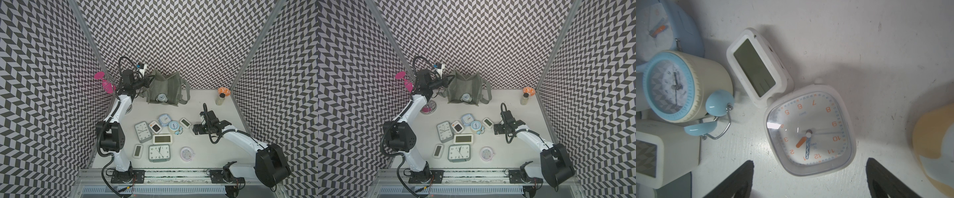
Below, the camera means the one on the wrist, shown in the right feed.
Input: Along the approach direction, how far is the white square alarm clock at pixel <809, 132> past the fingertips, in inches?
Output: 1.3 inches from the fingertips.
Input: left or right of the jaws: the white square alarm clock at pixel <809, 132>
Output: Right, no doubt.
